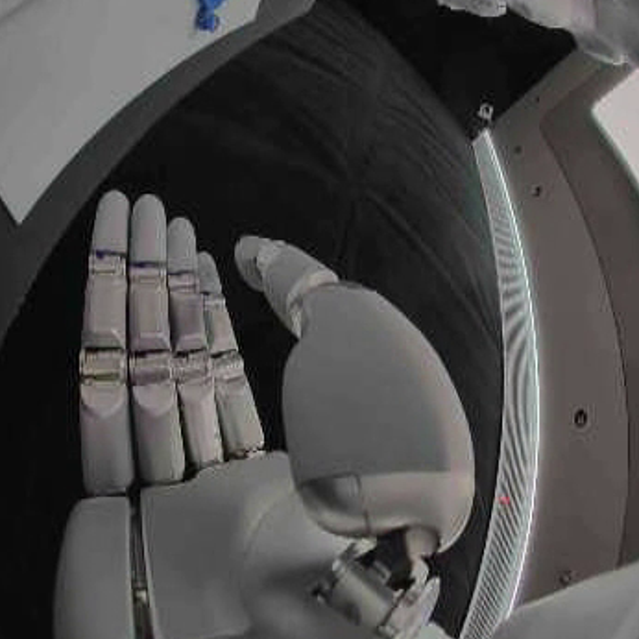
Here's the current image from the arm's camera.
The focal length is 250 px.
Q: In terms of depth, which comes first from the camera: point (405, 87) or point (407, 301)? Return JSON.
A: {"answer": "point (407, 301)"}
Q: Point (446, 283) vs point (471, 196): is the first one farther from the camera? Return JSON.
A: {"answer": false}
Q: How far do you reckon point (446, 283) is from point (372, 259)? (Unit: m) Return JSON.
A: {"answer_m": 0.632}
